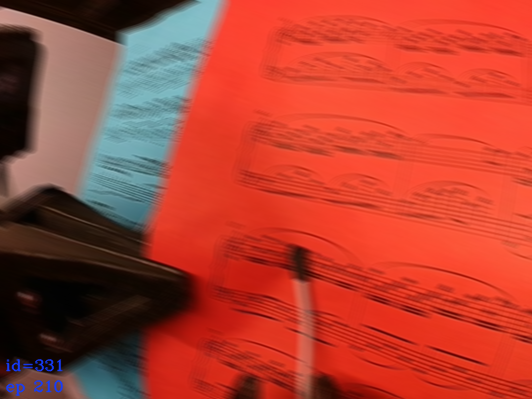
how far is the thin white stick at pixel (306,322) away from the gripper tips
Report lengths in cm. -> That's about 2.3 cm.
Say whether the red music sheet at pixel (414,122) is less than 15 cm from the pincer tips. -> yep
